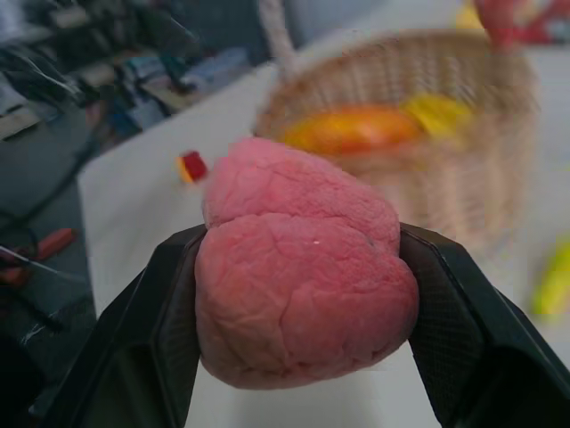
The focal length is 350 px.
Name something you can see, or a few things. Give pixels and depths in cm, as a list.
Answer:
- peach (304, 267): 6.9 cm

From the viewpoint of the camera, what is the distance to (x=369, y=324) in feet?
0.227

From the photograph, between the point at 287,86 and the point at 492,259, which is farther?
the point at 287,86

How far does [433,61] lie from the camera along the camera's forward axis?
1.020ft

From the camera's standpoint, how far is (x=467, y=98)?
0.310 meters

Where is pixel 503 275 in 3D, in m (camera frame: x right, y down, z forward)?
(0.141, 0.039, 0.219)

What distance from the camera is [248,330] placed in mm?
66

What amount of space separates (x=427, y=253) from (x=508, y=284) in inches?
7.09

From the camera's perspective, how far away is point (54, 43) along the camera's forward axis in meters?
0.202

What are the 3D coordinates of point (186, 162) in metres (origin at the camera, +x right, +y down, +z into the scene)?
(-0.118, -0.064, 0.445)

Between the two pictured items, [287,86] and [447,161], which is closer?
[447,161]

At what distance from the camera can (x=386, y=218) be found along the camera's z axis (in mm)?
84

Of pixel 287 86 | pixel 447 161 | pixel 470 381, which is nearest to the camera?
pixel 470 381

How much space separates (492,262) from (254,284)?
215 mm

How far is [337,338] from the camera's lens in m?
0.067

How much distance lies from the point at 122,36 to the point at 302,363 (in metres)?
0.236

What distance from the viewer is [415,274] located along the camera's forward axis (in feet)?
0.259

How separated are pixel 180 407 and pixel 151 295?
0.021 metres
